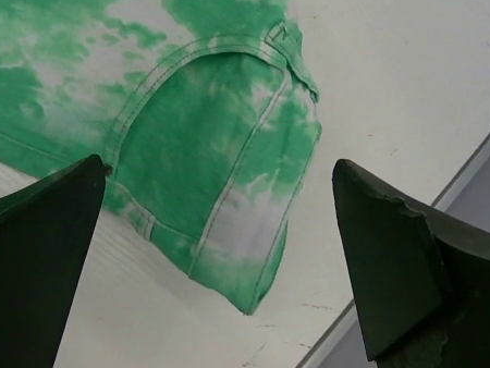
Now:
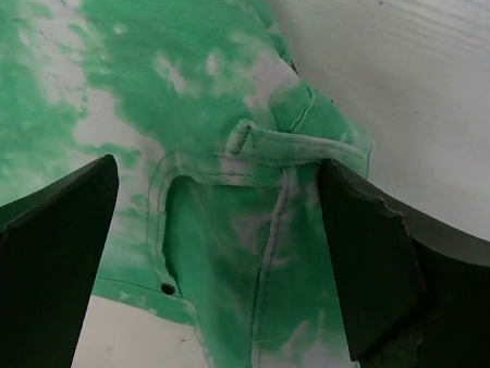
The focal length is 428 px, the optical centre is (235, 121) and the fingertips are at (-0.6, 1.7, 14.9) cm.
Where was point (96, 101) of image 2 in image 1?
out of view
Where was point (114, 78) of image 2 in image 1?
out of view
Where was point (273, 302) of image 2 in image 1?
[253, 151]
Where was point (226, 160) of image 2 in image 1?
[264, 43]
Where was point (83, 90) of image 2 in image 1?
out of view
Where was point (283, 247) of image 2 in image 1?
[273, 118]
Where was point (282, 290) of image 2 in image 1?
[261, 146]
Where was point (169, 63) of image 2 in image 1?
out of view
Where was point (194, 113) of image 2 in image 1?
[248, 12]
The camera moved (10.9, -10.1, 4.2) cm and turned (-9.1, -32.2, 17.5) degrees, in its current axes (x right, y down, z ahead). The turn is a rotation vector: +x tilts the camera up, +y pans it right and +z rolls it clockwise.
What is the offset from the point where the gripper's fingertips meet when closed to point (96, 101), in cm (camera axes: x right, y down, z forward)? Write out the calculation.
Same point in image 1: out of view, so can't triangulate
Depth by eye ≈ 16.4 cm
Right of the camera = (x − centre x) × depth ÷ focal length = (96 − 235) × 16.4 ÷ 428 = -5.3 cm
Down from the camera = (y − centre y) × depth ÷ focal length = (101 − 121) × 16.4 ÷ 428 = -0.8 cm
Offset = (right, down, depth) − fingertips = (-5.3, -0.8, 16.4) − (-0.6, 1.7, 14.9) = (-4.7, -2.5, 1.5) cm
Is that point where the fingertips would close? no
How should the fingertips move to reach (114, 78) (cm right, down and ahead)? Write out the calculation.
Same point in image 1: out of view, so can't triangulate
Depth by eye ≈ 15.1 cm
Right of the camera = (x − centre x) × depth ÷ focal length = (114 − 235) × 15.1 ÷ 428 = -4.3 cm
Down from the camera = (y − centre y) × depth ÷ focal length = (78 − 121) × 15.1 ÷ 428 = -1.5 cm
Offset = (right, down, depth) − fingertips = (-4.3, -1.5, 15.1) − (-0.6, 1.7, 14.9) = (-3.7, -3.2, 0.2) cm
Is that point where the fingertips would close? no
